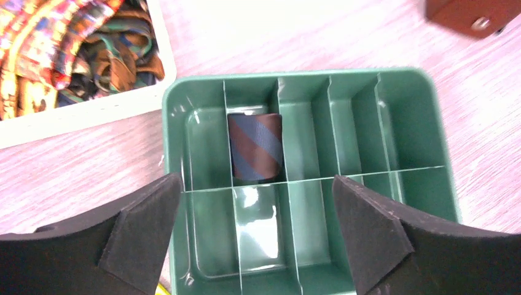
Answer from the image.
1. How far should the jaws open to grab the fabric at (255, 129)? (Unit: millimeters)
52 mm
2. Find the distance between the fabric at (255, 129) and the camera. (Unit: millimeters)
Looks like 260 mm.
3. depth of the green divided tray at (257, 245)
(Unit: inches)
Close to 13.3 in.
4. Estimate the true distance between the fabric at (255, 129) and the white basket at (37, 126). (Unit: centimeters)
It comes to 23.7 cm.
